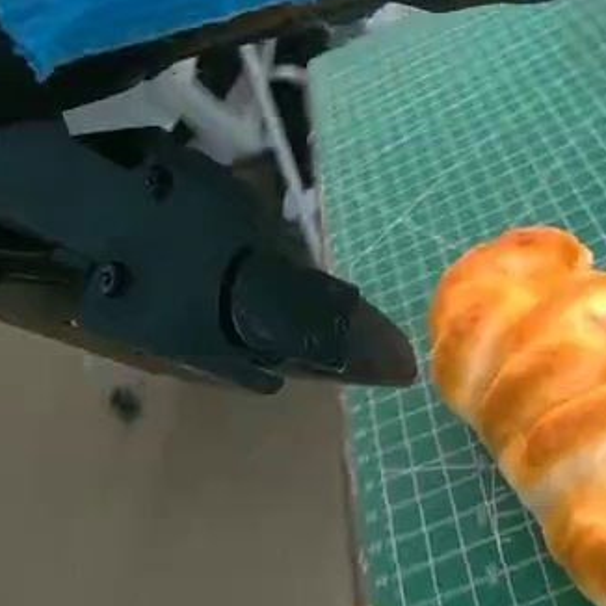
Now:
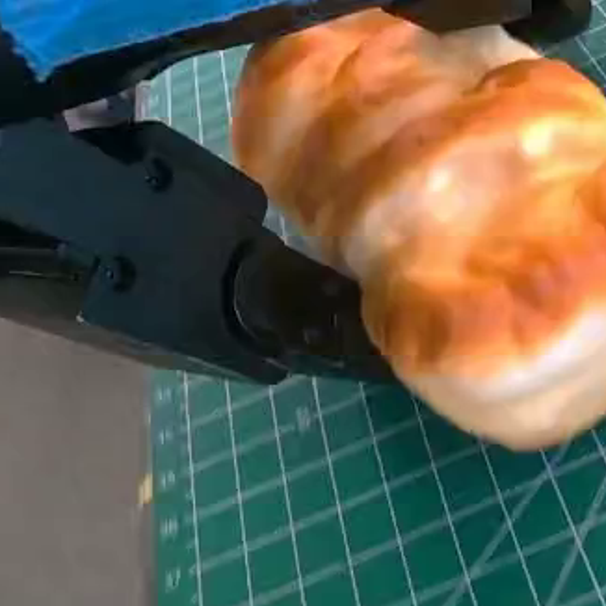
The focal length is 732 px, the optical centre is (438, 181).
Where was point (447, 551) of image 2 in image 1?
out of view
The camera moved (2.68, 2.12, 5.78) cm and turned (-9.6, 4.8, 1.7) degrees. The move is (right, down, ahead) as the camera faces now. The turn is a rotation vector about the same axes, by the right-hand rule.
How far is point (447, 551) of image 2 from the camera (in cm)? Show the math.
Same point in image 1: out of view, so can't triangulate
Depth ≈ 11.9 cm
